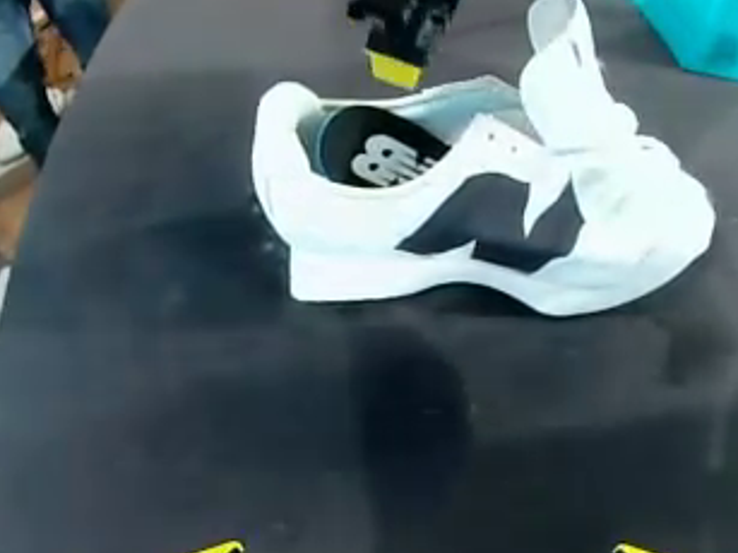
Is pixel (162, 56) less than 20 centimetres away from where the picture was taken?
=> Nope.
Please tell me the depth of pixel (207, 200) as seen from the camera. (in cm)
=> 36.7 centimetres.
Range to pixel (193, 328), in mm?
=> 316 millimetres.
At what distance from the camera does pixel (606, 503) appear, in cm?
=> 24.1 centimetres.
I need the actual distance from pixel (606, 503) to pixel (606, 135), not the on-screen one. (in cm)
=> 20.2 centimetres.
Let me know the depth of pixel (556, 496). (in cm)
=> 24.7 centimetres.
